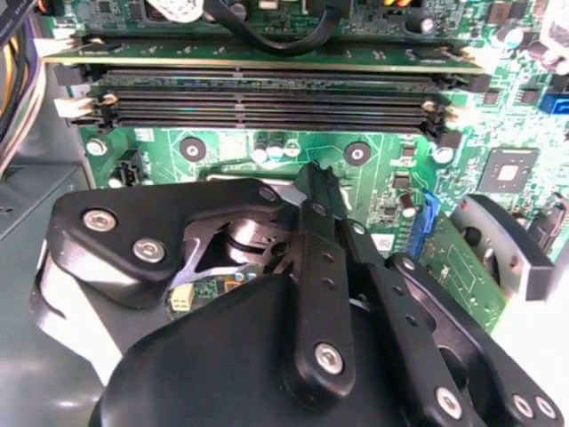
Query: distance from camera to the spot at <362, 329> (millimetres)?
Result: It's roughly 86 mm from the lens.
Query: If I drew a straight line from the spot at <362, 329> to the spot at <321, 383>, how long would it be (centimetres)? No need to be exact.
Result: Best guess: 3 cm.
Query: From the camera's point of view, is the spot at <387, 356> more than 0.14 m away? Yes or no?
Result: no
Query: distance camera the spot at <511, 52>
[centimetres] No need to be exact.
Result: Looks like 14 cm.
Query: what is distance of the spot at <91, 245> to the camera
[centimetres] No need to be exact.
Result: The camera is 7 cm from the spot at <91, 245>.
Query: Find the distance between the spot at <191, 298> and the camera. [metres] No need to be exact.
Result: That's 0.21 m.
